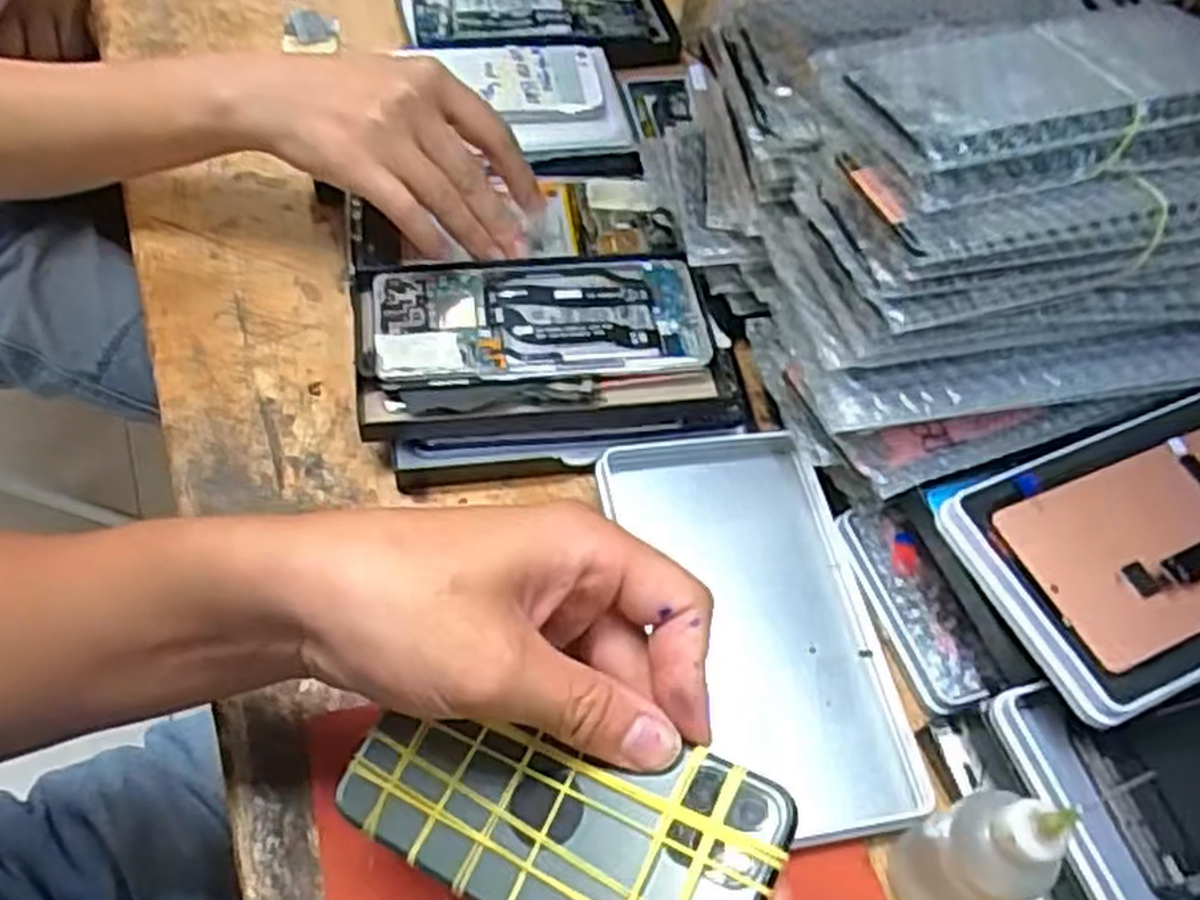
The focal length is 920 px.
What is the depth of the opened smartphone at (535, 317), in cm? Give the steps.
Opposite edges: (357, 334), (707, 317)
Real span parallel to the image plane ≈ 17.4 cm
Span in the image = √((707 - 357)² + (334 - 317)²) = 350 px
Depth = focal length × real span / span in the image = 920 × 17.4 / 350 = 45.7 cm
